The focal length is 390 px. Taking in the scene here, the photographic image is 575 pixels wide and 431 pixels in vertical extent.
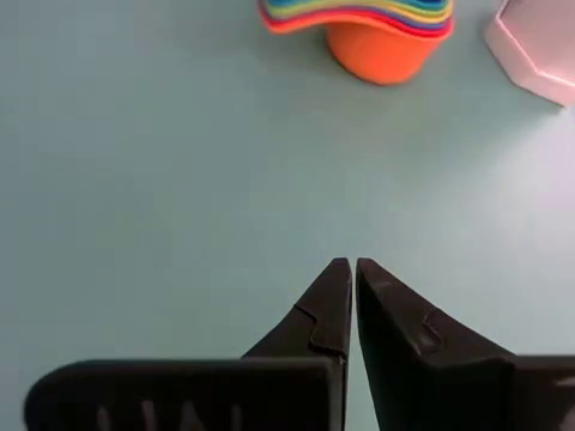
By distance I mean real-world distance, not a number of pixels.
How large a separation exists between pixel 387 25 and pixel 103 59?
0.536 ft

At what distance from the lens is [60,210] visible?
0.19 meters

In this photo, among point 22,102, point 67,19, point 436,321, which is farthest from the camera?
point 67,19

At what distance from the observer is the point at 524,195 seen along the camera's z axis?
0.943 ft

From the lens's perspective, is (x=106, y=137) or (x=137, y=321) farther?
(x=106, y=137)

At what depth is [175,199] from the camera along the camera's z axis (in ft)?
0.67

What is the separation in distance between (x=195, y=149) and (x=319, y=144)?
0.248ft

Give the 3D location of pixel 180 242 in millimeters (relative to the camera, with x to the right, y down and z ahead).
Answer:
(-51, 13, 195)

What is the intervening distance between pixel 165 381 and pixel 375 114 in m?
0.26

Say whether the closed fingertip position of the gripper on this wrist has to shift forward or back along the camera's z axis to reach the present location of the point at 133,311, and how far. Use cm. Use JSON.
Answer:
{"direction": "forward", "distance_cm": 6.9}

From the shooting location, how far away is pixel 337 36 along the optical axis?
9.93 inches

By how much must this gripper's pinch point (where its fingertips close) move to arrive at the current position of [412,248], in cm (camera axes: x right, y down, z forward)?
(5.6, 0.1, 12.7)

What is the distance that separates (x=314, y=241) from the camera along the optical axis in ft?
0.71

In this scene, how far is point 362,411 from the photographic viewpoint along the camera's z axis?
0.609 ft

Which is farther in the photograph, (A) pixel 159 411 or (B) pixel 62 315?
(B) pixel 62 315

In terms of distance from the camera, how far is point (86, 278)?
0.581 ft

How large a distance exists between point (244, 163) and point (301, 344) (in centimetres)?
17.2

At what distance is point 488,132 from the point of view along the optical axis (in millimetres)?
306

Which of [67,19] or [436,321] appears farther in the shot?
[67,19]

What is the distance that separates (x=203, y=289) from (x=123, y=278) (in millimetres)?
35

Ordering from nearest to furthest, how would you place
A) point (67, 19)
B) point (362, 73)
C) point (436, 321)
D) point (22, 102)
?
point (436, 321) < point (22, 102) < point (67, 19) < point (362, 73)

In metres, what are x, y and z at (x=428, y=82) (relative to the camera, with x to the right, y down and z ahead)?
(0.115, -0.109, 0.308)

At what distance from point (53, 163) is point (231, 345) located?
12.0 centimetres

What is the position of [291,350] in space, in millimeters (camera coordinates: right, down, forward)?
(1, 21, 60)

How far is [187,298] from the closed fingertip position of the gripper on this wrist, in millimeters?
104

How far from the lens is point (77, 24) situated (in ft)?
0.76

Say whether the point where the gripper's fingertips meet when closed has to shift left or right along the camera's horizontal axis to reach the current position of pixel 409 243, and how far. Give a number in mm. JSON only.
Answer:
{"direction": "right", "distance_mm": 54}
